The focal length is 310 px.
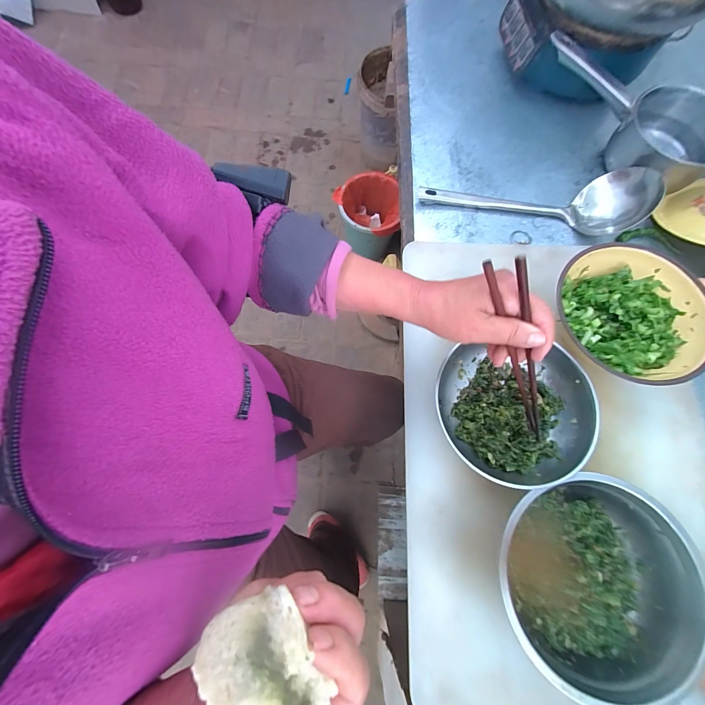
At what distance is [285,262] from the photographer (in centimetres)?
28.6

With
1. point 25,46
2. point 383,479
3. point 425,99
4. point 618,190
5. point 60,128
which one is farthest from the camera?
point 383,479

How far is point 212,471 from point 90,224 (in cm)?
16.3

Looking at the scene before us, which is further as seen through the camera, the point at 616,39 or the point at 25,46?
the point at 616,39

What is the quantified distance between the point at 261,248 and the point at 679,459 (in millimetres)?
587

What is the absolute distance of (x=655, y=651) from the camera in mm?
326

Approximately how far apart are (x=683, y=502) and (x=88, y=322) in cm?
64.2

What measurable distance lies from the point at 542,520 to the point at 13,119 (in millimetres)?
532

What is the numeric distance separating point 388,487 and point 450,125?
3.257ft

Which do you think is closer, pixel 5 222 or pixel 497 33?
pixel 5 222

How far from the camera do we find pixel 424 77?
24.71 inches

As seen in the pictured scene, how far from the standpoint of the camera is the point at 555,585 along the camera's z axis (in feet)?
1.126

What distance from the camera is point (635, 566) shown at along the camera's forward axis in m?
0.368

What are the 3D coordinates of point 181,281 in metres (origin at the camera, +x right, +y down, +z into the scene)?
(-0.100, -0.041, 0.182)

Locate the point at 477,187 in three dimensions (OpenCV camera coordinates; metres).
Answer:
(0.218, -0.289, 0.546)

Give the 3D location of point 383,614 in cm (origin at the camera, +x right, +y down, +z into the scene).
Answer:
(9.2, 78.5, 93.5)

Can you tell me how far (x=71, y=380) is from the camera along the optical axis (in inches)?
6.06

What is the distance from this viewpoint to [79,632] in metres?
0.160

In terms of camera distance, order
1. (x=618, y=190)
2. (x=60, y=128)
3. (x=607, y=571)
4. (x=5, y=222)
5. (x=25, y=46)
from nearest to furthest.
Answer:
(x=5, y=222) → (x=60, y=128) → (x=25, y=46) → (x=607, y=571) → (x=618, y=190)

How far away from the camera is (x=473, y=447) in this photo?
1.276ft

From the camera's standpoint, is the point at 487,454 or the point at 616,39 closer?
the point at 487,454

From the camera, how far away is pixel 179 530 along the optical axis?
0.190m

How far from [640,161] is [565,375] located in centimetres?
40.1
